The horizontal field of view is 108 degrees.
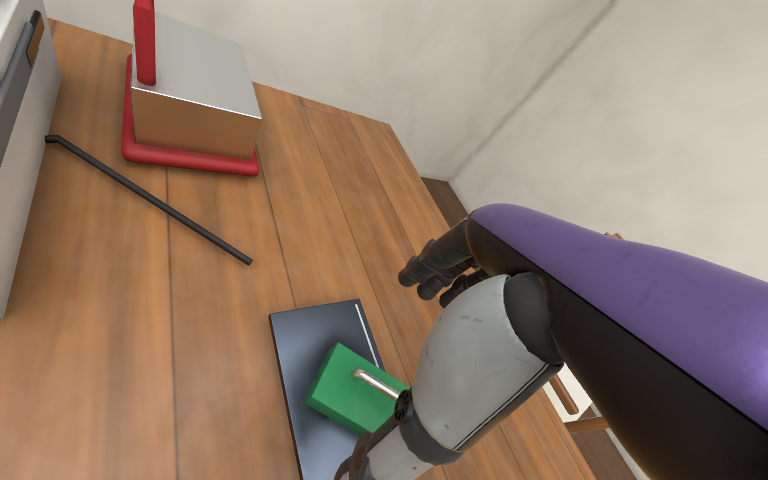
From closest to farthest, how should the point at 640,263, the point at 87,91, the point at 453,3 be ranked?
the point at 640,263 → the point at 87,91 → the point at 453,3

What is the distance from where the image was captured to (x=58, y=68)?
1.330 ft

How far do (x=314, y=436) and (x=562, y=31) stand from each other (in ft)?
7.802

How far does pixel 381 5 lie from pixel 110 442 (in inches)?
63.18

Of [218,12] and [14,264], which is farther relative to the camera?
[218,12]

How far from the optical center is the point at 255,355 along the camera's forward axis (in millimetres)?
339

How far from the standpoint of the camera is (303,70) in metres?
1.369

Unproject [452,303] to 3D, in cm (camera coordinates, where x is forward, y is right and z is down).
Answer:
(13.9, 3.4, 3.1)

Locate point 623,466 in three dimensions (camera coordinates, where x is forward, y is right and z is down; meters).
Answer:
(1.647, 1.394, 1.318)

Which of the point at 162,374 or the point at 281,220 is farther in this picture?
the point at 281,220

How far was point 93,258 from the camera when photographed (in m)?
0.313

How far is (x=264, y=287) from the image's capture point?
393mm

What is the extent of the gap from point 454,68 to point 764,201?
1603mm

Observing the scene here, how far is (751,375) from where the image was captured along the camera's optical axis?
0.058 metres

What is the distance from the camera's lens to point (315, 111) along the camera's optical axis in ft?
2.419

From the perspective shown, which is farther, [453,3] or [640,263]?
[453,3]

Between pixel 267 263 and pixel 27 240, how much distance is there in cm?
23.6

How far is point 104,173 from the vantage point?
0.372m

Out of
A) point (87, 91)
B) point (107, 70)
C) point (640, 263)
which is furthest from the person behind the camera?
point (107, 70)

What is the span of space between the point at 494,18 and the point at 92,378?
1.999 m

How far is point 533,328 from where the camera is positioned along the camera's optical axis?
110mm

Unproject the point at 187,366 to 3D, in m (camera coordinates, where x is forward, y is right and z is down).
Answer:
(0.300, -0.208, 0.134)

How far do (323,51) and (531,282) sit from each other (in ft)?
5.093
